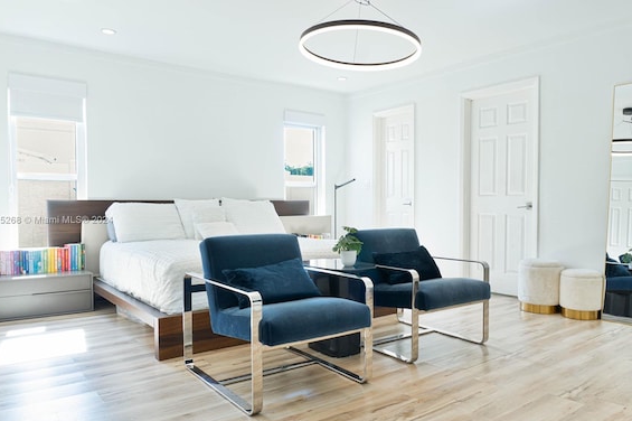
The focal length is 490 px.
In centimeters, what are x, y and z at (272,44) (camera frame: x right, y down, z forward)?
(-42, -162, 479)

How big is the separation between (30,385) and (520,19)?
14.5ft

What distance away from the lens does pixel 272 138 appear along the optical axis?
20.8ft

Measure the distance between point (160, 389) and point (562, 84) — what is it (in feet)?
14.2

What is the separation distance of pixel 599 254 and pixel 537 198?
0.78 m

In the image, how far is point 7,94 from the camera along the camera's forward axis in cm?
461

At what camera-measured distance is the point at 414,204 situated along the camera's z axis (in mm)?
6084

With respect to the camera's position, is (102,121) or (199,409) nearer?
(199,409)

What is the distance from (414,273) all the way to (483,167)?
2.84 meters

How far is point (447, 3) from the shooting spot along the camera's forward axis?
149 inches

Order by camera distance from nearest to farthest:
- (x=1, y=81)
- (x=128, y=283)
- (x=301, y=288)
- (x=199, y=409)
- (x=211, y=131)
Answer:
(x=199, y=409) < (x=301, y=288) < (x=128, y=283) < (x=1, y=81) < (x=211, y=131)

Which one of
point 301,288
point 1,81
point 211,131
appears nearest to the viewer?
point 301,288

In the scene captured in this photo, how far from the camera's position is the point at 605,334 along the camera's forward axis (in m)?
3.72

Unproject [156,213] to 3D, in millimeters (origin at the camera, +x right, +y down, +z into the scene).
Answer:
(-1576, 29, 4837)

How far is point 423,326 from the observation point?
154 inches

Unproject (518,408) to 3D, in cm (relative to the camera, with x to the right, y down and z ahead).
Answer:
(101, 98, 237)

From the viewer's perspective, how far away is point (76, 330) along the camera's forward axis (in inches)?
150

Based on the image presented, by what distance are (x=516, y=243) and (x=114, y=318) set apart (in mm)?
4008

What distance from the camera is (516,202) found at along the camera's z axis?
5116mm

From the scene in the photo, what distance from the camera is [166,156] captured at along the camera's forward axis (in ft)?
18.0

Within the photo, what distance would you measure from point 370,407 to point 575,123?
3.51 meters

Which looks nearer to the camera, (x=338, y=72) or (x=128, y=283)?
(x=128, y=283)

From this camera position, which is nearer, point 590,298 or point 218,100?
point 590,298
